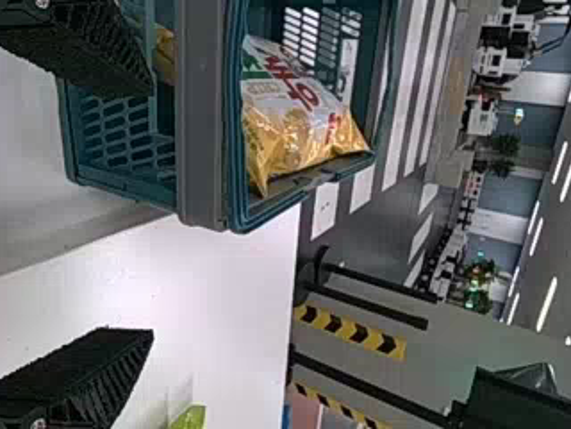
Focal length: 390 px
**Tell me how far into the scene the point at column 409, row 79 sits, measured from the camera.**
398.1 centimetres

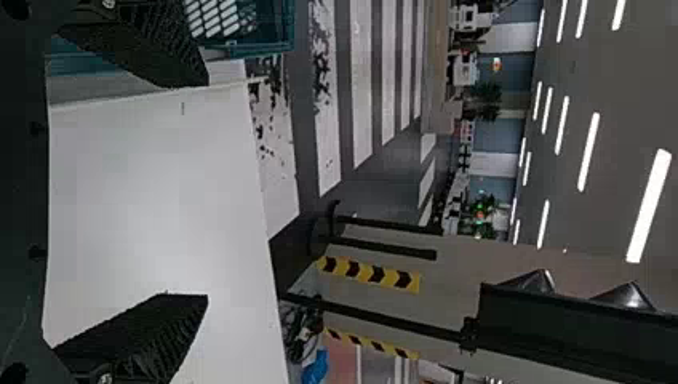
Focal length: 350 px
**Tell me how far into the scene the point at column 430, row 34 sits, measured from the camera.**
608.9 centimetres

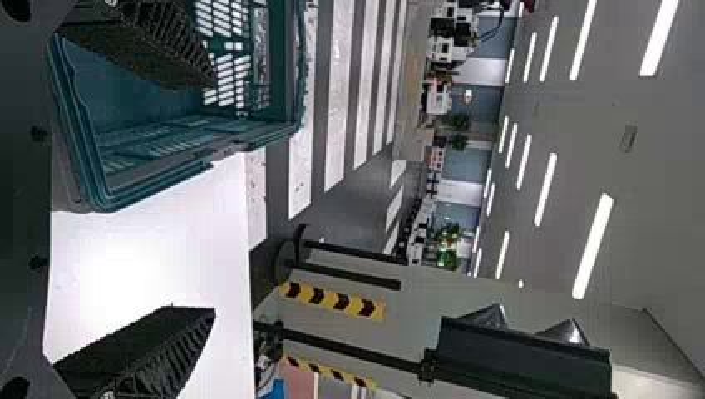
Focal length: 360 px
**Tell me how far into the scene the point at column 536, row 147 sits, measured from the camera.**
719.7 centimetres

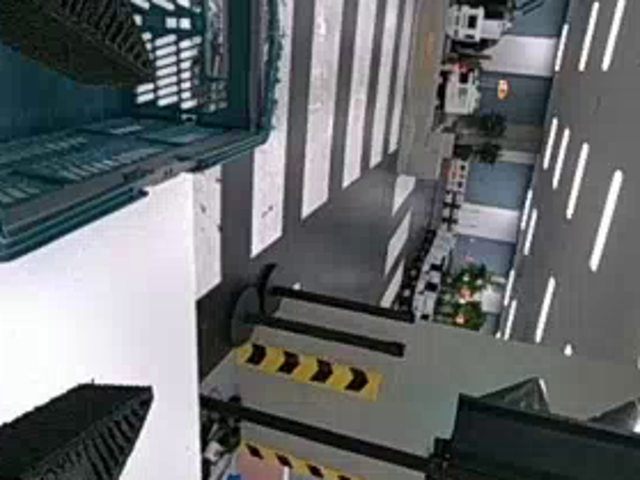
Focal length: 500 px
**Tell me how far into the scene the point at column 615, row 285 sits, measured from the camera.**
505.7 centimetres

